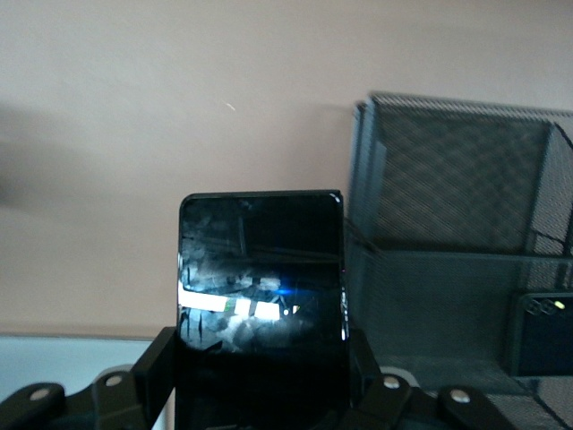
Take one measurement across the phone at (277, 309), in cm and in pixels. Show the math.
True size ≈ 7.0 cm
Edges: (178, 309), (346, 309)
Apparent size = 346 − 178 = 168 px
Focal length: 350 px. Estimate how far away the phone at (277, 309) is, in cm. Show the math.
Distance from the camera = focal length × true size / apparent size = 350 × 7.0 / 168 = 14.6 cm
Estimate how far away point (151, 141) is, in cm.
39.9
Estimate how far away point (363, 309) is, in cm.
31.7
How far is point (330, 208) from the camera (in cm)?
14.4
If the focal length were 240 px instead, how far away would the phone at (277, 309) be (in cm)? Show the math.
Distance from the camera = focal length × true size / apparent size = 240 × 7.0 / 168 = 10.0 cm
